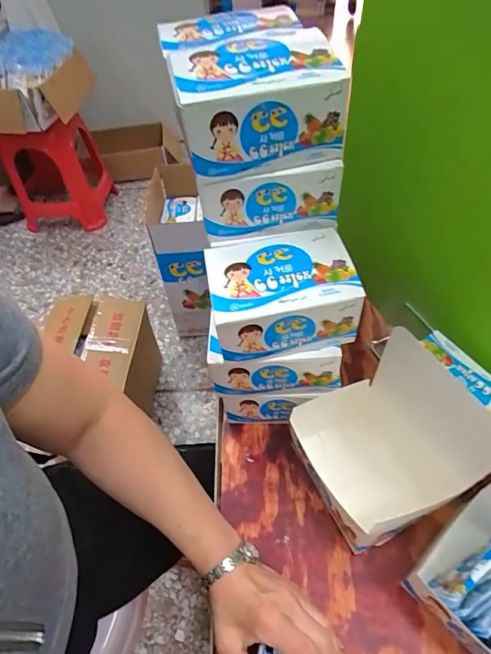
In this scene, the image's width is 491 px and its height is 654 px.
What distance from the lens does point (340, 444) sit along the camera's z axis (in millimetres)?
495

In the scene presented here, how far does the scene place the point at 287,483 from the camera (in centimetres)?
47.9

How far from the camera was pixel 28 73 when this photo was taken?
1.54 m

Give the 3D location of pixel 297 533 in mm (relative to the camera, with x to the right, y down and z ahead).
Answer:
(59, 232, 445)

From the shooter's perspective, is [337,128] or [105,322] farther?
[105,322]

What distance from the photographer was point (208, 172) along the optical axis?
1.245ft

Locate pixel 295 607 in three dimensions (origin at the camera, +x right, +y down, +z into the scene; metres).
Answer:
(0.044, 0.247, 0.346)

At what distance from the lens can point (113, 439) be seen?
1.218ft

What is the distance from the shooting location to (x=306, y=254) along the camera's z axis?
0.41 metres

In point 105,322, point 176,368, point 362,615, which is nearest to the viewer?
point 362,615

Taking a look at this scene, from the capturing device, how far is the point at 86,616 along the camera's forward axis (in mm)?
492

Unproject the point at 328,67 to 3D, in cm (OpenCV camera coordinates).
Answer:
(7.2, -22.3, 35.8)

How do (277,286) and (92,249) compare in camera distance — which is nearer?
(277,286)

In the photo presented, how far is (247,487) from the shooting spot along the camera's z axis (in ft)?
1.58

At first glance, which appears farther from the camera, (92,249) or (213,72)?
(92,249)

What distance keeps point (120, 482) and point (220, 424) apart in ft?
0.61

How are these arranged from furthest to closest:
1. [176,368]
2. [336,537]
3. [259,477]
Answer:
1. [176,368]
2. [259,477]
3. [336,537]

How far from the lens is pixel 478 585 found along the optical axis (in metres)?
0.36

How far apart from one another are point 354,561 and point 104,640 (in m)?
0.33

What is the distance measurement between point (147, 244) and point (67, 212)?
41.6 centimetres

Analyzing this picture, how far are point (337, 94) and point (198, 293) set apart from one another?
0.95 m

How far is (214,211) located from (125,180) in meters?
1.85

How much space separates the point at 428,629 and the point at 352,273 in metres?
0.35
